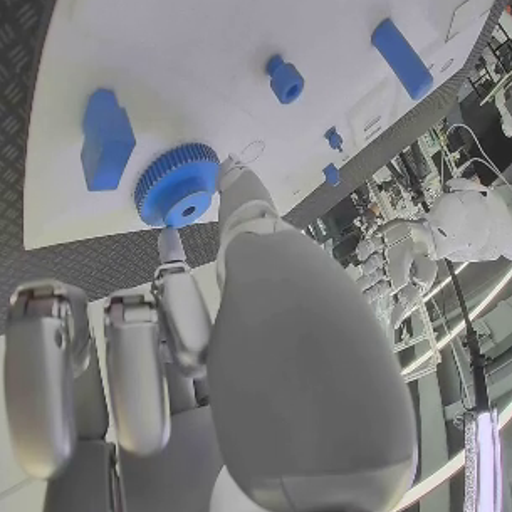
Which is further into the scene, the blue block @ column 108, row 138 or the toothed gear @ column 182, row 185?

Probably the toothed gear.

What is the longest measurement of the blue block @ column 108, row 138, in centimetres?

3.1 cm end to end.

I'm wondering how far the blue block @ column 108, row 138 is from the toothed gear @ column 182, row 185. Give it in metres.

My estimate is 0.063 m.

